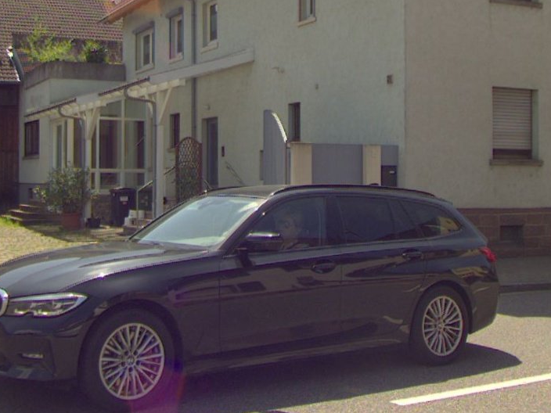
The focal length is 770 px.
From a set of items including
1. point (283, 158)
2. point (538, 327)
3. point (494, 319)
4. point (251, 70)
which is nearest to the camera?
point (494, 319)

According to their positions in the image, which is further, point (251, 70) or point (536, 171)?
point (251, 70)

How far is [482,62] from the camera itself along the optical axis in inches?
584

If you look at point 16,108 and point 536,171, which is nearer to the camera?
point 536,171

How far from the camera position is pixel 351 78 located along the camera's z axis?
15.0 metres

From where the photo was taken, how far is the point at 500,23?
15.1 m

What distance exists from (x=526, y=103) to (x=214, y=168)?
7654 mm

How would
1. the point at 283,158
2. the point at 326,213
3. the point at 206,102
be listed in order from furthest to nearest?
1. the point at 206,102
2. the point at 283,158
3. the point at 326,213

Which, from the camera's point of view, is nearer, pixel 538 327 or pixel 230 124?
pixel 538 327

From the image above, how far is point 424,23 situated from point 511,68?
2.19 metres

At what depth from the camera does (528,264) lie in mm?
13807

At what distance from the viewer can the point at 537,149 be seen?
15.6 m

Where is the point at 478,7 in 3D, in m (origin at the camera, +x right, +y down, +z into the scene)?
(3.68, -3.55, 14.73)

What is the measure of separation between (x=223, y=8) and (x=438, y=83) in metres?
6.98

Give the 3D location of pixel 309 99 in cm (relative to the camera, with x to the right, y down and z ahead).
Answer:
(67, -214, 1618)

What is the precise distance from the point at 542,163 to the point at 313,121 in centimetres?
444

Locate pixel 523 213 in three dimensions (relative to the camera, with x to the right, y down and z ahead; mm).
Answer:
(4651, 117, 15527)

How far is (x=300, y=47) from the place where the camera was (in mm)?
16396

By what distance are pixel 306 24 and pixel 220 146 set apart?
456cm

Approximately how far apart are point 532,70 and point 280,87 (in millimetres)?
5065

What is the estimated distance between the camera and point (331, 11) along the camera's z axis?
15.5 m

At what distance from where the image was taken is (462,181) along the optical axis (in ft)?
48.2

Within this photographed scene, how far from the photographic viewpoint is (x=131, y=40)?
24.7 m
